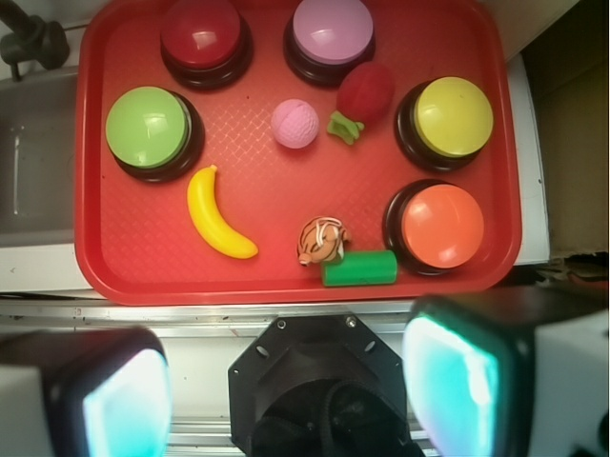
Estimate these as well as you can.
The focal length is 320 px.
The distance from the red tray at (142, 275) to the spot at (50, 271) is 0.096 m.
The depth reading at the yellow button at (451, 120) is 0.269 m.
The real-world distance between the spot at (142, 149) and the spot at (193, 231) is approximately 0.084 m.
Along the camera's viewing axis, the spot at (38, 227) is 0.298 m out.
